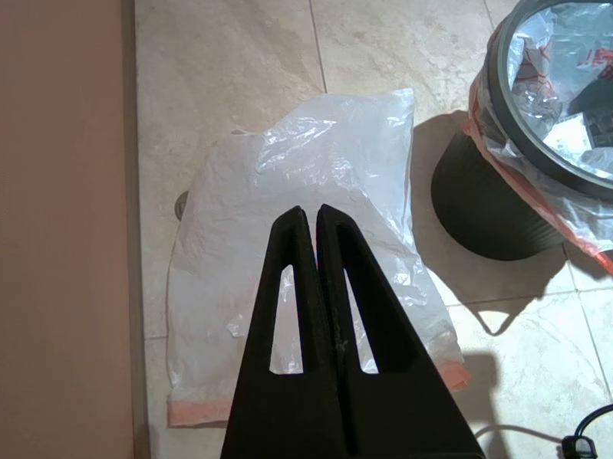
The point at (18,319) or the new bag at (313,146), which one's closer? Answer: point at (18,319)
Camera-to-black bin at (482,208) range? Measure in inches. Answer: 25.6
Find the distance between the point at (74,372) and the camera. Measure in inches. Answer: 15.5
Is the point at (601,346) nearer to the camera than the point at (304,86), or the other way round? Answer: point at (601,346)
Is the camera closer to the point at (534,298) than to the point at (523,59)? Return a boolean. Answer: False
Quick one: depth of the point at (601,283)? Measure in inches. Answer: 29.2
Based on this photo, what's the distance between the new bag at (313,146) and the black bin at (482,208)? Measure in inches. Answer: 9.4
